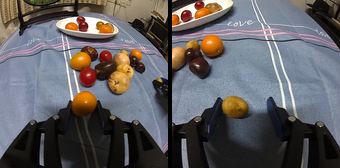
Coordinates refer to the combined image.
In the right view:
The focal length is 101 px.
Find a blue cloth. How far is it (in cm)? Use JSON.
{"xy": [246, 72], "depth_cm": 14.8}
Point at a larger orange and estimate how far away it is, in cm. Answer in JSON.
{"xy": [212, 46], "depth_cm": 14.8}
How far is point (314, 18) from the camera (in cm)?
79.0
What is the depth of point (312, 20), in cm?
28.4
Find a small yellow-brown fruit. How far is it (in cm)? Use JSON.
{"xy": [235, 106], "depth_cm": 9.8}
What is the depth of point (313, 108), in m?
0.108
